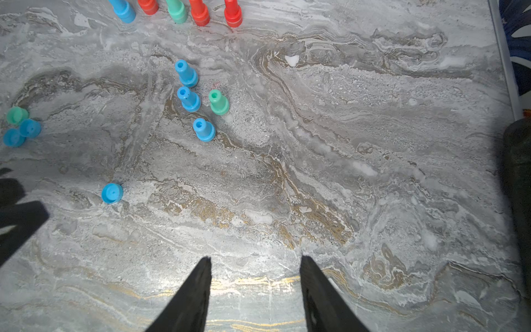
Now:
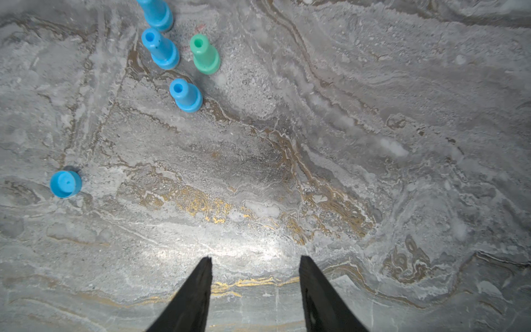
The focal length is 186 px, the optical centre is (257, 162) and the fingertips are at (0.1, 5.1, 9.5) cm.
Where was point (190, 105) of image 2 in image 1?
[206, 136]
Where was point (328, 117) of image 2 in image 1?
[310, 145]
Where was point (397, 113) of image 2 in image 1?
[365, 142]
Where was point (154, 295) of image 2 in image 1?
[168, 288]
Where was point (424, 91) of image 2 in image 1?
[386, 125]
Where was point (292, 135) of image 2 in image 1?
[282, 158]
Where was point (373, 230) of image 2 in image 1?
[352, 238]
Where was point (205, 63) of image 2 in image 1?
[218, 107]
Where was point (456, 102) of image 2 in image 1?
[413, 133]
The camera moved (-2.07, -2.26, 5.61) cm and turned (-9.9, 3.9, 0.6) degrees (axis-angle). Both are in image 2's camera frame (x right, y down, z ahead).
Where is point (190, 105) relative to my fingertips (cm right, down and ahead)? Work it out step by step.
In image 1: (206, 136)
Lens distortion: small
With the camera's turn undone = (206, 136) rotated by (9.9, -3.9, -0.6) degrees = (189, 102)
Shift in y = 102 - 105 = -3 px, too small to triangulate
Estimated depth ~ 18.1 cm
Right of the camera ~ -6.5 cm
Down from the camera ~ -5.2 cm
From the fingertips = (right, down, depth) - fingertips = (-6.5, -5.2, 18.1) - (0.1, 5.1, 9.5) = (-6.6, -10.3, 8.6) cm
Between the fingers? no
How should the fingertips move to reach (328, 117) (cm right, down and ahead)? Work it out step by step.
In image 1: (310, 145)
Lens distortion: small
With the camera's turn undone = (310, 145) rotated by (9.9, -3.9, -0.6) degrees = (298, 112)
Shift in x = 298 - 328 = -30 px
Pixels from centre = 298 - 257 = 41 px
Depth = (focal length * move right - pixels from centre * move ahead) / shift = (186 * (-2.07) - 41 * 5.61) / (-30) = (-385.02 - 230.01) / (-30) = -615.03 / (-30) = 20.5 cm
Right of the camera ~ 7.9 cm
Down from the camera ~ -4.6 cm
From the fingertips = (right, down, depth) - fingertips = (7.9, -4.6, 20.5) - (0.1, 5.1, 9.5) = (7.8, -9.7, 11.0) cm
Between the fingers? no
